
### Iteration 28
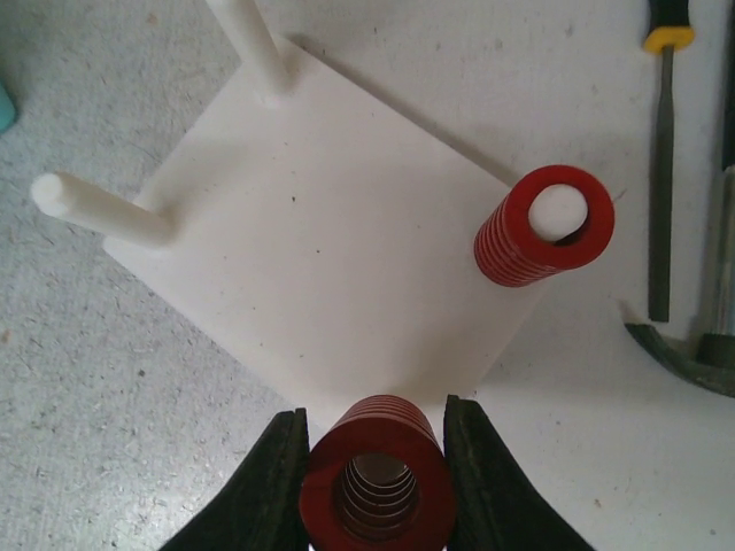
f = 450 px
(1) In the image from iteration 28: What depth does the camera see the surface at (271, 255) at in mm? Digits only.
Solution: 186

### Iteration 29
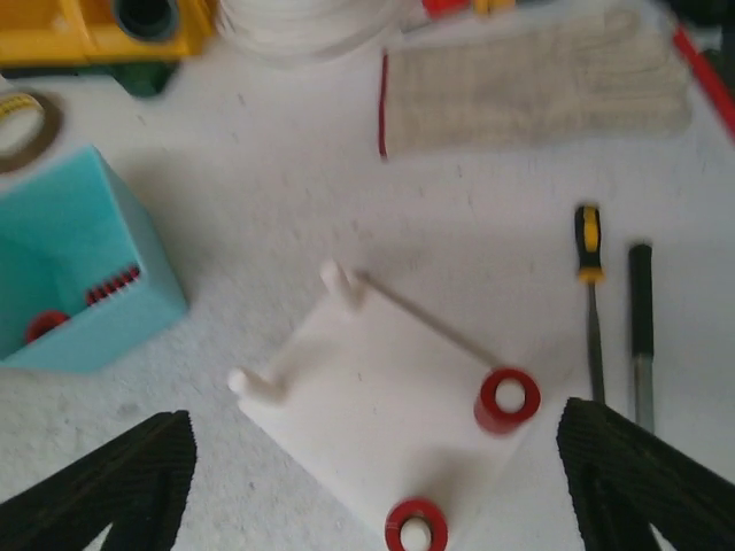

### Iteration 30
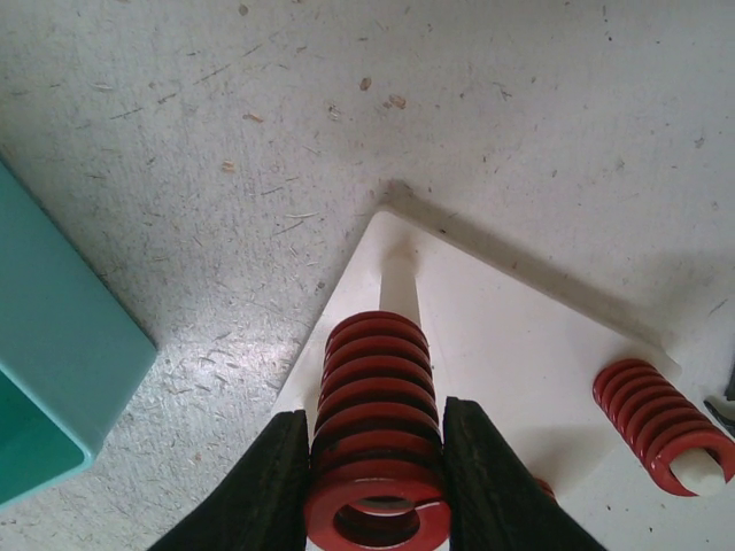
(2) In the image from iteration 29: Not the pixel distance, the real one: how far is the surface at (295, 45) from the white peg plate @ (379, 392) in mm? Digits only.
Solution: 328
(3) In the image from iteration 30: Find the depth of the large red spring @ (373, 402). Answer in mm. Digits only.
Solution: 93

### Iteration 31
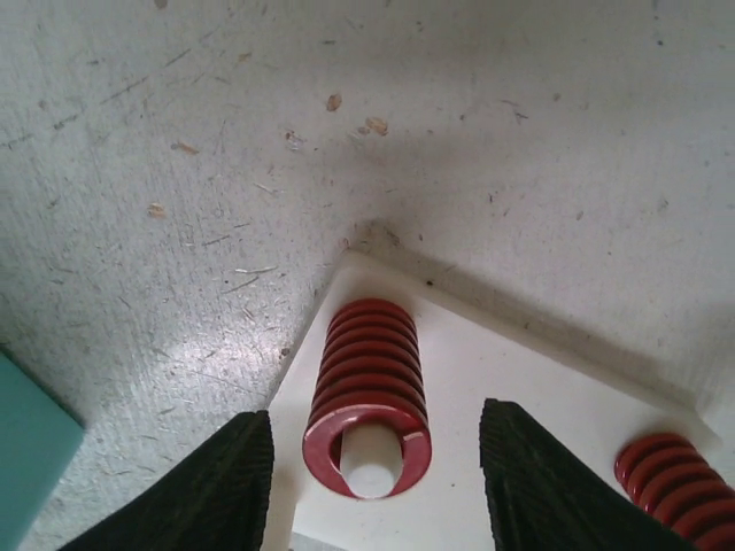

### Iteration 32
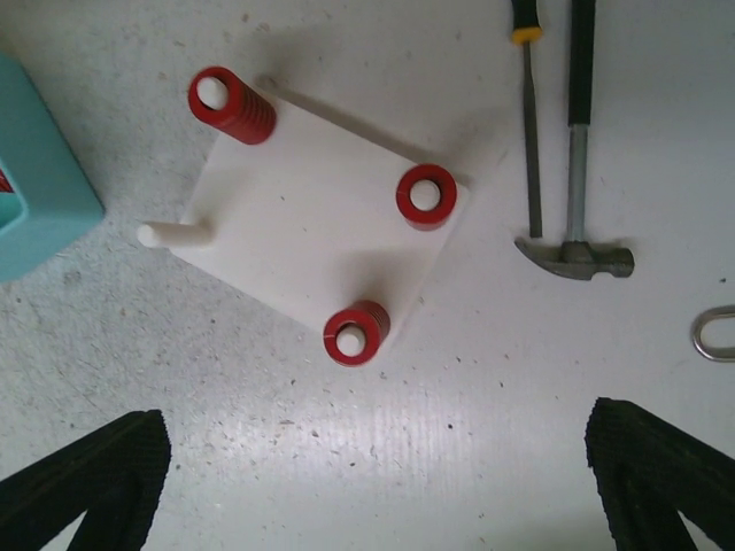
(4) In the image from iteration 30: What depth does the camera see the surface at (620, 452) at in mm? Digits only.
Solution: 238
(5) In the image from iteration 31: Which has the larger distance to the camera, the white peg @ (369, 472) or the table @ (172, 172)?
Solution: table

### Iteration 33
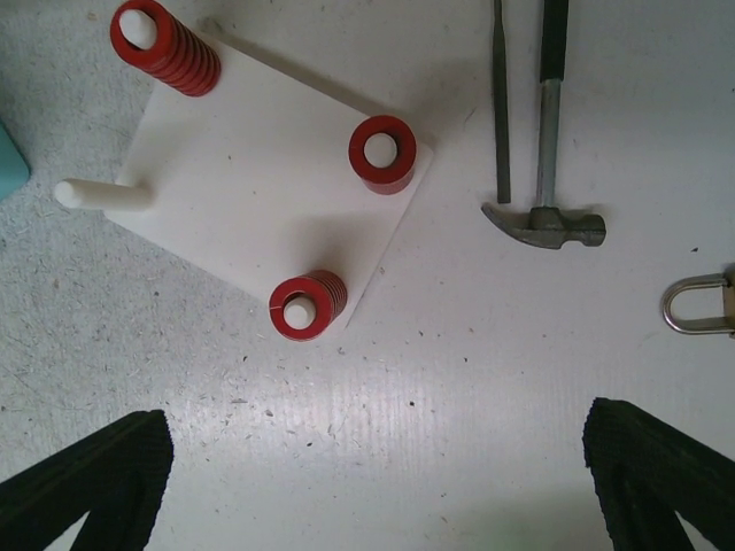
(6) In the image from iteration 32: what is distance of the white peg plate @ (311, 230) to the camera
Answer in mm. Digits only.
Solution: 277
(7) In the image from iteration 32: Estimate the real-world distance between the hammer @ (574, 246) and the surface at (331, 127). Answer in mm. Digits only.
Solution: 162
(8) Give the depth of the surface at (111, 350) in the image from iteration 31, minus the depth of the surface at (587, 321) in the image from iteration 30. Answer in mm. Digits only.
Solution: -28
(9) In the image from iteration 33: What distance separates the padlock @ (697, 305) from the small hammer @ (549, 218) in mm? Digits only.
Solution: 103
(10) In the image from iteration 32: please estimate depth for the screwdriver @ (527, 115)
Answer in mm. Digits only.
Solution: 266
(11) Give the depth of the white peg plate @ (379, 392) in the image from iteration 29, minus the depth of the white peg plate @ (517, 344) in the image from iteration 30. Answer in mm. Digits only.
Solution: 88
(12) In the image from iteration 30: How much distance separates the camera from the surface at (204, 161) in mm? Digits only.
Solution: 194
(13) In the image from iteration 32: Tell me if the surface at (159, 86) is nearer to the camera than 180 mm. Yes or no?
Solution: No
